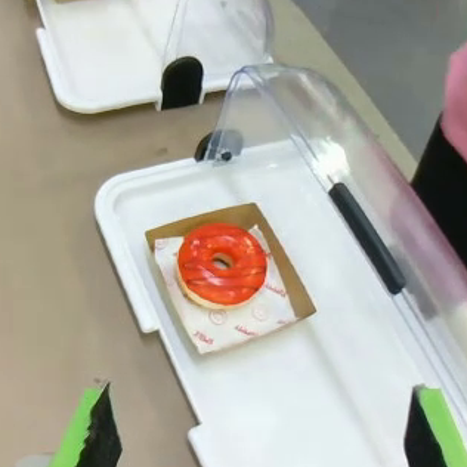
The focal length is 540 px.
distance the red-glazed donut at <222, 262> to the white plastic tray at <300, 410>	16.4 cm
the red-glazed donut span across	8.8 cm
the white plastic tray at <300, 410> distance from lens	49.4 cm
